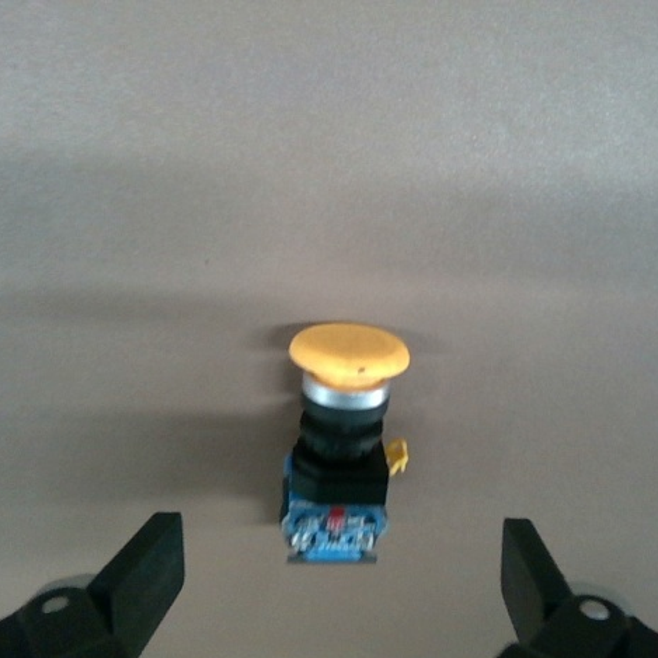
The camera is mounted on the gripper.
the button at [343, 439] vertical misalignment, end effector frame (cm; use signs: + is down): -3
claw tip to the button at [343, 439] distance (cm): 3
